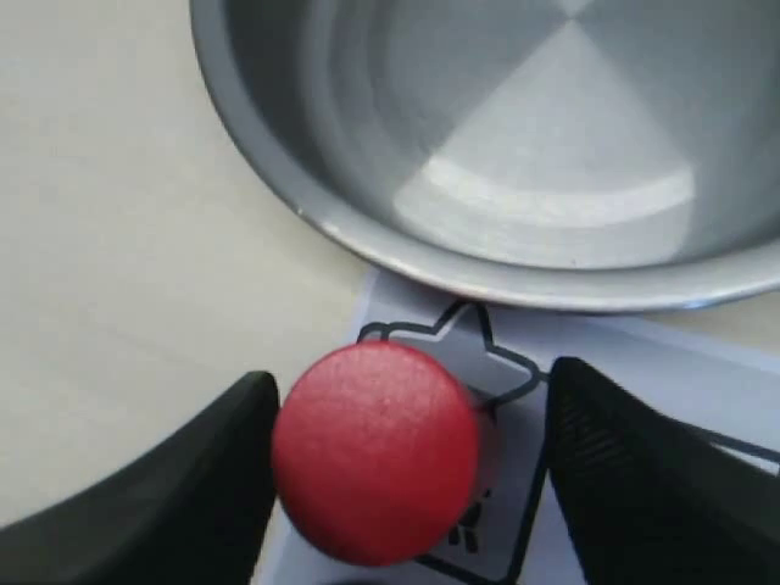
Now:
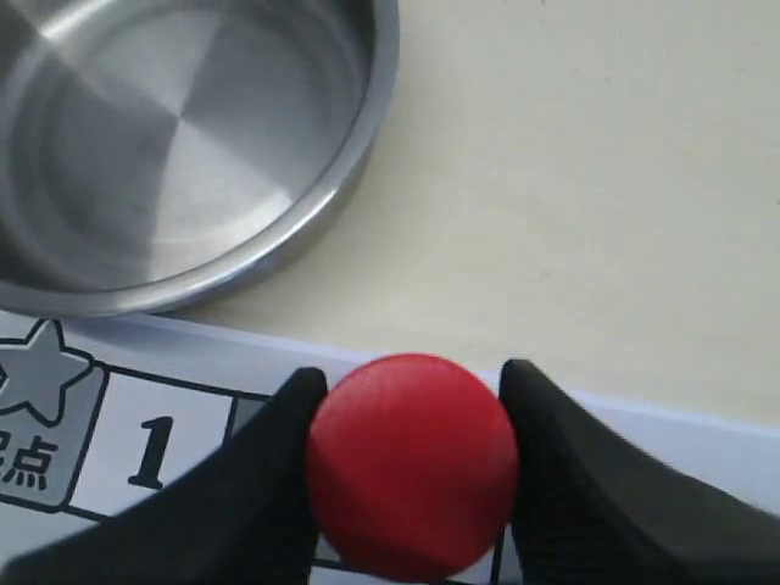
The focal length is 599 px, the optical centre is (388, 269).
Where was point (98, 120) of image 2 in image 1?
[467, 34]
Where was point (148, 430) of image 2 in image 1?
hidden
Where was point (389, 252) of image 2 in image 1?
out of view
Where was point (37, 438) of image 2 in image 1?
hidden
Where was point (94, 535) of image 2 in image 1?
on the gripper
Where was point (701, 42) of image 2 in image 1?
out of view
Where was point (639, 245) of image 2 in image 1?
out of view
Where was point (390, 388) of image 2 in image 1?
moved
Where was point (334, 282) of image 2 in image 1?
out of view
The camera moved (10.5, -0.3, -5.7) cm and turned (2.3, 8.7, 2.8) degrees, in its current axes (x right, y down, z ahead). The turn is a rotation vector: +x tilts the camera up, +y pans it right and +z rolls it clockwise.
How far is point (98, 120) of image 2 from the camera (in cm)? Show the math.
In image 1: (467, 34)
Lens distortion: small
Corrected for the turn = (467, 34) rotated by (-2.3, -8.7, -2.8) degrees = (364, 62)
Shift in x = 364 - 98 = 266 px
Pixels from centre = 364 - 388 = -24 px
Depth = (focal length * move right - pixels from centre * move ahead) / shift = (599 * 10.5 - (-24) * (-5.7)) / 266 = (6289.5 - 136.8) / 266 = 6152.7 / 266 = 23.1 cm
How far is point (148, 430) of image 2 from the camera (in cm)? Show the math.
In image 1: hidden, so can't triangulate
Depth by eye: about 19.5 cm
